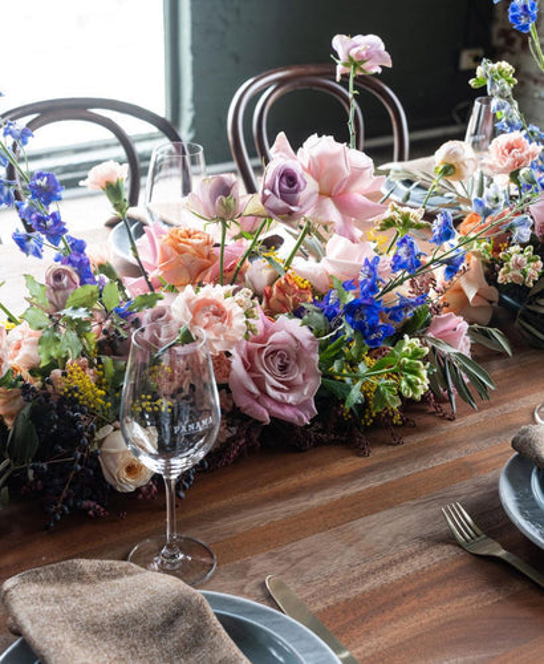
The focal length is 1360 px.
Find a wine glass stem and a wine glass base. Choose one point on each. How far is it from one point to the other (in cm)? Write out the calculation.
Wine glass stem: at (170, 522), depth ≈ 121.0 cm
Wine glass base: at (179, 567), depth ≈ 122.5 cm
Offset in the image plane ≈ 4.3 cm
Depth offset = 122.5 − 121.0 = 1.5 cm
Total distance = √(offset in the image plane² + depth offset²) = √(4.3² + 1.5²) = 4.6 cm
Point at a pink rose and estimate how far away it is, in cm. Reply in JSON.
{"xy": [337, 182], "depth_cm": 131.6}
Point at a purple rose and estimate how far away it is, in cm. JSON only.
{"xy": [276, 372], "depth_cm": 135.2}
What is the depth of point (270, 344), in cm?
135.3
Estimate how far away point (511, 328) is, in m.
1.717
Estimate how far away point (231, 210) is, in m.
1.307
